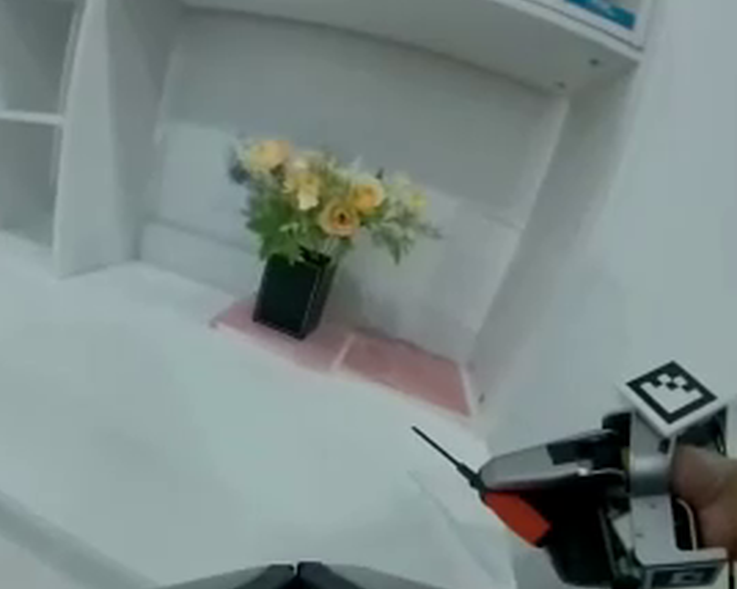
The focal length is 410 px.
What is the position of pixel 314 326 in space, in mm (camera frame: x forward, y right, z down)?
(673, -87, 50)

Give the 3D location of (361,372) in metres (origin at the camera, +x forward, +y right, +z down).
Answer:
(0.597, -0.009, 0.113)

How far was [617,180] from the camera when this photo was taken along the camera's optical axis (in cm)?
46.8

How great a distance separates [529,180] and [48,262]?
0.859 m

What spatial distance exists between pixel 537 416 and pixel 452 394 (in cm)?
28.7

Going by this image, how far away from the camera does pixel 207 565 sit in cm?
23.5

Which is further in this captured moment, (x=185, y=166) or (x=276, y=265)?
(x=185, y=166)

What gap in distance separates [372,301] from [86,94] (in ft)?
1.947

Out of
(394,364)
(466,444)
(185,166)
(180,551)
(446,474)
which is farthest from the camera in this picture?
(185,166)

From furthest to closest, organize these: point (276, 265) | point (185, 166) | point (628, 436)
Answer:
1. point (185, 166)
2. point (276, 265)
3. point (628, 436)

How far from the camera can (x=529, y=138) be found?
0.698 m

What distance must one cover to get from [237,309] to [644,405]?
57.2 centimetres

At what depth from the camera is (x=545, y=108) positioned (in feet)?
2.244

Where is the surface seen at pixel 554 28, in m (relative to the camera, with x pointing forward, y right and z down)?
(0.455, 0.223, -0.315)

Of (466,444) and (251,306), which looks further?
(251,306)

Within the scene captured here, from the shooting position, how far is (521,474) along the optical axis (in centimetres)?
29.5

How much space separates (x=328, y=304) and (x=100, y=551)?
0.611m

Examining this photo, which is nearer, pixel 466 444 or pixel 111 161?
pixel 466 444

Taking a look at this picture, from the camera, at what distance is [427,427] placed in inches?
20.89

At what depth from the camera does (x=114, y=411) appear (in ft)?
1.136

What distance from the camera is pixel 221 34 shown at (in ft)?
2.300

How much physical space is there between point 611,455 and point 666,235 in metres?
0.608

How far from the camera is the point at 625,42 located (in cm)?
43.2
